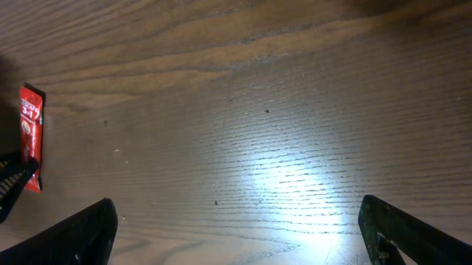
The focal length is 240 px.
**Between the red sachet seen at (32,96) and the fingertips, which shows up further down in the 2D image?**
the fingertips

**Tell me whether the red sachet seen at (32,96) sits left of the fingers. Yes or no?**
yes

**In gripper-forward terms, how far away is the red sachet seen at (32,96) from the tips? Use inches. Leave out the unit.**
8.1

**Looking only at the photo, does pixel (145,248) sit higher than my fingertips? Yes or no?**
no

